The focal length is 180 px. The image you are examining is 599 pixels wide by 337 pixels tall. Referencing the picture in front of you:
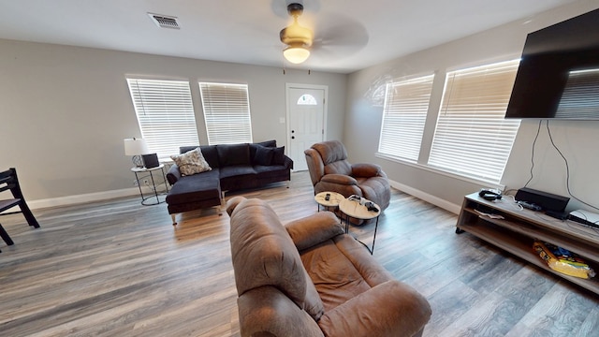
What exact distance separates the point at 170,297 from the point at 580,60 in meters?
3.91

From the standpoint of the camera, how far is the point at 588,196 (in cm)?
170

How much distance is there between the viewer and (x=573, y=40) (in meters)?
1.57

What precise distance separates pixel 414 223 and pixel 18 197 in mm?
5016

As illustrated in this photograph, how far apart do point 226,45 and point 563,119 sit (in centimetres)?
389

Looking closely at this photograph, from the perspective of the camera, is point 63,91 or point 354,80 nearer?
point 63,91

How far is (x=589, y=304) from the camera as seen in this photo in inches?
55.5

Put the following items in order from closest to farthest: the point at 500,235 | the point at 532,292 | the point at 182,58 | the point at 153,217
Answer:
the point at 532,292
the point at 500,235
the point at 153,217
the point at 182,58

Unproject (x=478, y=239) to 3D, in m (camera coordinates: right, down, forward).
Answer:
(2.08, 0.82, 2.14)

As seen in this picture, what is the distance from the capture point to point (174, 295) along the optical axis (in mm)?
1511

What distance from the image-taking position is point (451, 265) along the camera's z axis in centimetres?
177

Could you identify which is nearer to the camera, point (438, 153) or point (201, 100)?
point (438, 153)

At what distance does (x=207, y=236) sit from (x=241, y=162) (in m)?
1.76

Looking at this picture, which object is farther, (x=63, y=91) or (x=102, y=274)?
(x=63, y=91)

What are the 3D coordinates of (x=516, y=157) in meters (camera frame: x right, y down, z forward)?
(2.47, -0.12, 2.11)

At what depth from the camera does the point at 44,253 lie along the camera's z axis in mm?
1959

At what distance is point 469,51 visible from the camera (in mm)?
2377

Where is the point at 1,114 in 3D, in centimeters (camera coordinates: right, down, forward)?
(-413, -75, 256)

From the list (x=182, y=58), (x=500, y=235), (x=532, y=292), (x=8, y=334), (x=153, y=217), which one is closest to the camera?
(x=8, y=334)

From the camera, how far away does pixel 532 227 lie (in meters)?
1.82

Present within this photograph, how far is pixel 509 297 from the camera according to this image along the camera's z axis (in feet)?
4.82

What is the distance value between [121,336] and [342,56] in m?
4.13

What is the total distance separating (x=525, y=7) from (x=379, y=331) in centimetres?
305
